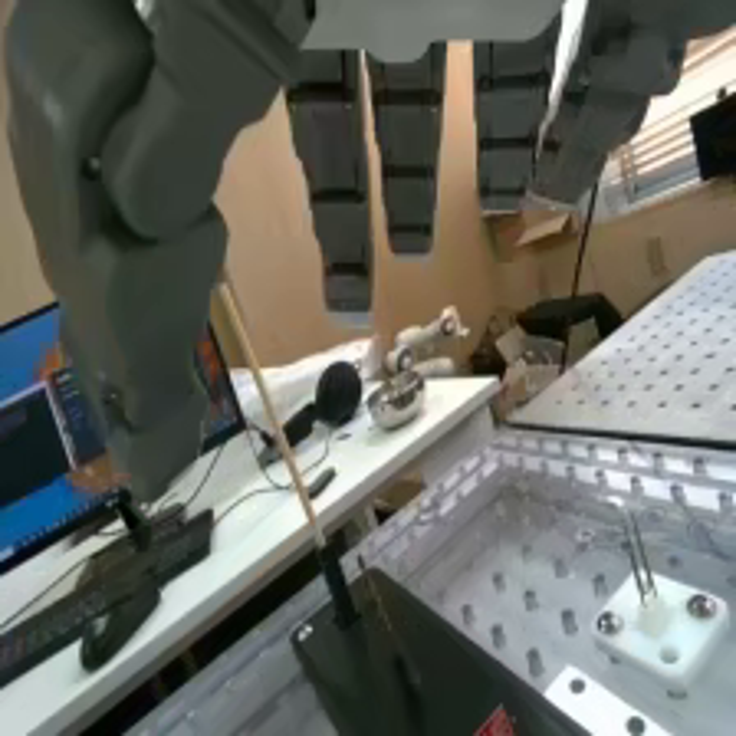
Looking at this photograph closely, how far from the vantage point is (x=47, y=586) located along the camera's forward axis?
36.48 inches

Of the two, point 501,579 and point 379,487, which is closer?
point 501,579

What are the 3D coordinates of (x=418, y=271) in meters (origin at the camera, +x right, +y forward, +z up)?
(0.325, 3.190, 0.507)

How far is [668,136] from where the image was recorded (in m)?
2.335

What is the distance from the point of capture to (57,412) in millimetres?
852

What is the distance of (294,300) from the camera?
8.458ft

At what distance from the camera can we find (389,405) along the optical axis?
2.641ft

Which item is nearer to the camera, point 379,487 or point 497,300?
point 379,487

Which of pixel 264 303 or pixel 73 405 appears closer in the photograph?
pixel 73 405

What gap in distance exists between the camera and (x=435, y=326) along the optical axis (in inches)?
113.13

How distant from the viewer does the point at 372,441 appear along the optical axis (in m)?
0.814

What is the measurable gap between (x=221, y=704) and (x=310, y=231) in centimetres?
252.3

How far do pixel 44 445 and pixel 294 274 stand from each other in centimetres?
183.0

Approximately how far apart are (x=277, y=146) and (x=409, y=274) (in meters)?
1.082

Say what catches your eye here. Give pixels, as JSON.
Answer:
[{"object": "wooden stick", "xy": [274, 412]}]

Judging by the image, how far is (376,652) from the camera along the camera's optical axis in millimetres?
240

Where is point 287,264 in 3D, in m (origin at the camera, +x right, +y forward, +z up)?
(-0.488, 2.576, 0.438)

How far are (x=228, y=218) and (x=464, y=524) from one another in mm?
2378
